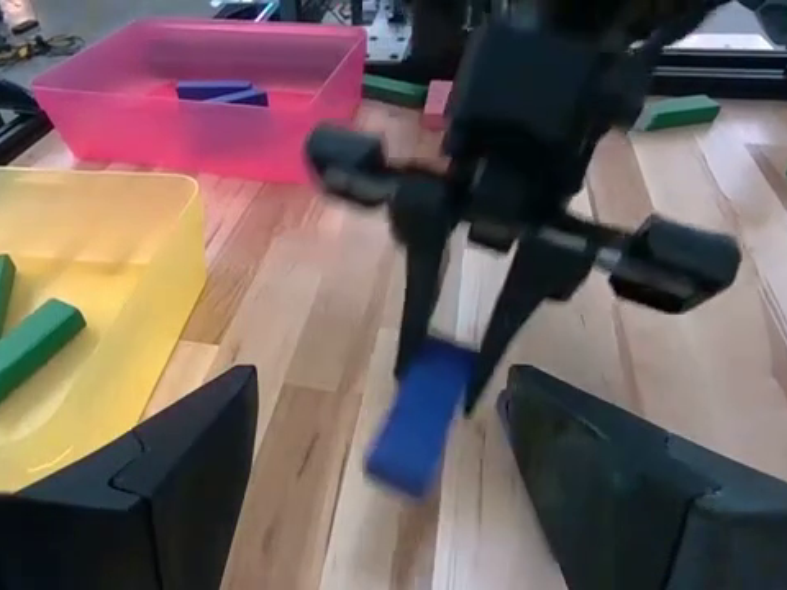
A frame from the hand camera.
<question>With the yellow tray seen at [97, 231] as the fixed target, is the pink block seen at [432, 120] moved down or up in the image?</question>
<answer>Down</answer>
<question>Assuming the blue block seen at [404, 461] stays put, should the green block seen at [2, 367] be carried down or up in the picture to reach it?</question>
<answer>Down</answer>
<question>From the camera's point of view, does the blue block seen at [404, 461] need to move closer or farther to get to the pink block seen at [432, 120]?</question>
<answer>Farther</answer>
